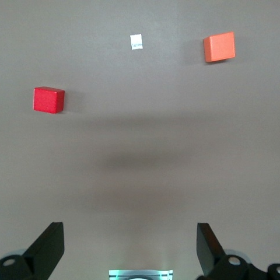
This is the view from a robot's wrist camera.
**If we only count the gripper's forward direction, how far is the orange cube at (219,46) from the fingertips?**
About 31.7 centimeters

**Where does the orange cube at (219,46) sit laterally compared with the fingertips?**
Right by 16.2 centimeters

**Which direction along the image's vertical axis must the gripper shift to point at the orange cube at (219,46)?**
Up

